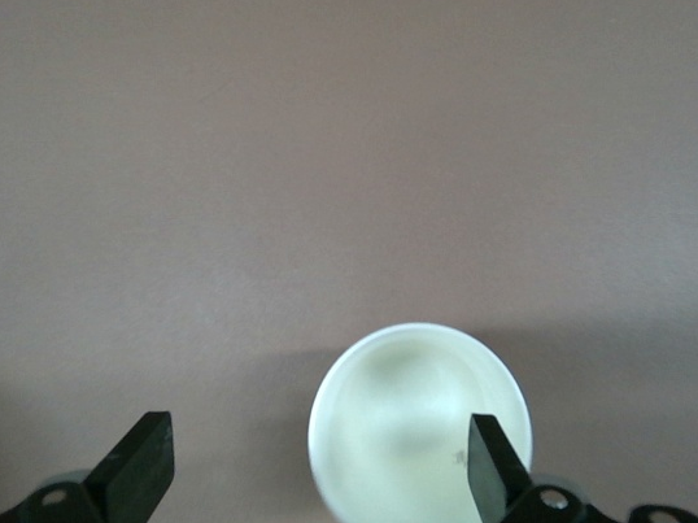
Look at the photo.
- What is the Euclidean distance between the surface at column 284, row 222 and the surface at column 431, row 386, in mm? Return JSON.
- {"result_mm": 115}
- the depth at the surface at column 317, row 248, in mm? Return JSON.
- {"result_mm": 267}
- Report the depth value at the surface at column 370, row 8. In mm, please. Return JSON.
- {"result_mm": 283}
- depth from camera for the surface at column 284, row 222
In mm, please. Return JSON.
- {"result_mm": 270}
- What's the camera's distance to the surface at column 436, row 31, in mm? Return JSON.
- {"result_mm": 279}
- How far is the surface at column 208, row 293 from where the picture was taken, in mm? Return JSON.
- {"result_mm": 267}
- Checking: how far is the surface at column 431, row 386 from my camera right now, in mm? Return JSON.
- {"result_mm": 217}
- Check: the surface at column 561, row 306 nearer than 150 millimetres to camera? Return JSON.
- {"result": false}
